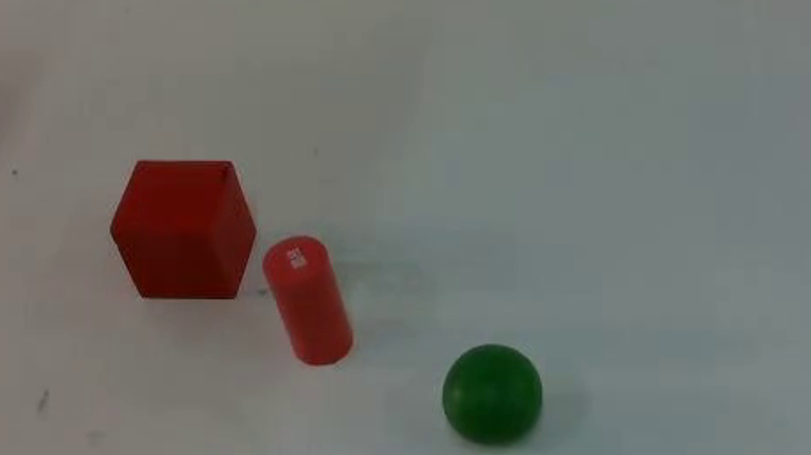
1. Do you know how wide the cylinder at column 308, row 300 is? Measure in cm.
3 cm
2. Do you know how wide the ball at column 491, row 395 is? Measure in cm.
4 cm
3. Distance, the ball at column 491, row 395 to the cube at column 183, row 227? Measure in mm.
172 mm
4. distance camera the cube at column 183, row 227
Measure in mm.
505 mm
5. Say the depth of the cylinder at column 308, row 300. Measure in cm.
48 cm
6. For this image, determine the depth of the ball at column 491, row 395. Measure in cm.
45 cm
